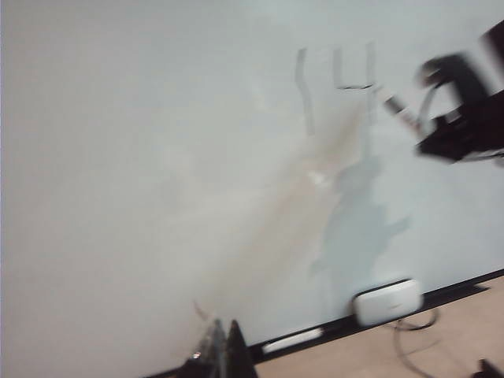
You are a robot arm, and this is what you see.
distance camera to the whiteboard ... 20.4 inches
